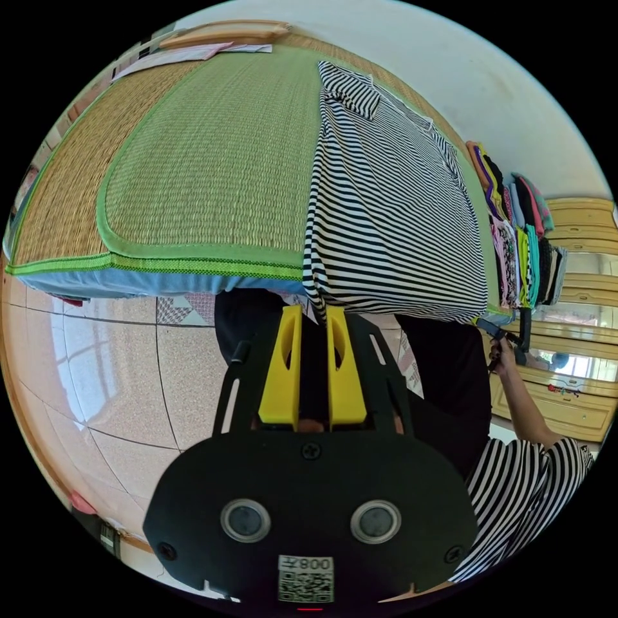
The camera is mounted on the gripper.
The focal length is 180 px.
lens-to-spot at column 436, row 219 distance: 28.7 centimetres
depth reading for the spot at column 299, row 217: 17.5 centimetres
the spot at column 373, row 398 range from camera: 6.7 centimetres
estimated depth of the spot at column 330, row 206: 18.8 centimetres
